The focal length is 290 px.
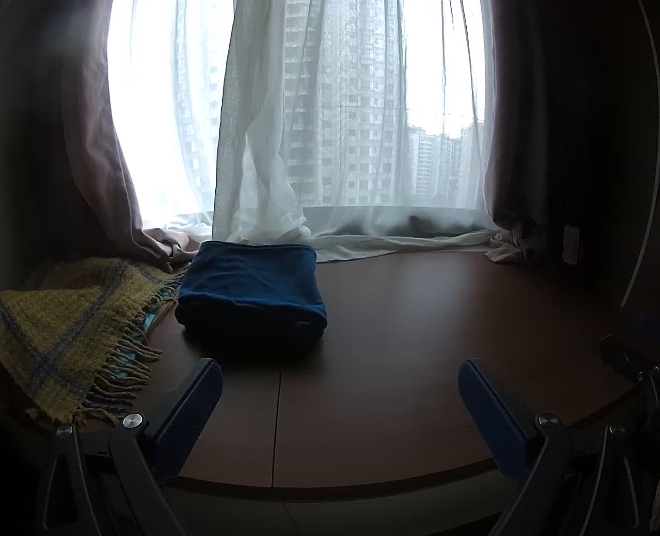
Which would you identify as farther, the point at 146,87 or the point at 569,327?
the point at 146,87

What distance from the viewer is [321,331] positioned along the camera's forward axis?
17.84 inches

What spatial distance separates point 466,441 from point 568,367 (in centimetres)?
27.9

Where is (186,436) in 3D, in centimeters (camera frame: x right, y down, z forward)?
(-5.0, 5.7, 7.7)

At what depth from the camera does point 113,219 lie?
0.599 m

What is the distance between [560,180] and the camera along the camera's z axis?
566 mm

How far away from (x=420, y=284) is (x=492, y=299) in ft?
0.586

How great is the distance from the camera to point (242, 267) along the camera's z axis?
50.1cm

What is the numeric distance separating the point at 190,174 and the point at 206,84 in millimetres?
262

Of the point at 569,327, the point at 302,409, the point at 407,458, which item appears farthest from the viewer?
the point at 569,327

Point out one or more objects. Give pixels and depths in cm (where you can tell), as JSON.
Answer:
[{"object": "blue pants", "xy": [249, 288], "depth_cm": 47.4}, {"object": "yellow plaid blanket", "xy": [49, 330]}, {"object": "brown table", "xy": [413, 336], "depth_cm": 49.0}]

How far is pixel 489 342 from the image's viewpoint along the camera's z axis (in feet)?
1.500

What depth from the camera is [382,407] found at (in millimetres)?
357

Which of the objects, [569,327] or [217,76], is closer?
[569,327]

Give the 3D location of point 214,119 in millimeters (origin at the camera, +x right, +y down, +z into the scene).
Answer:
(-311, -401, 651)

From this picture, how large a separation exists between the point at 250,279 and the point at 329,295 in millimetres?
192

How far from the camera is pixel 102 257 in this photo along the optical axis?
59.4 cm

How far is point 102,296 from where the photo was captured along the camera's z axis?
1.668 ft
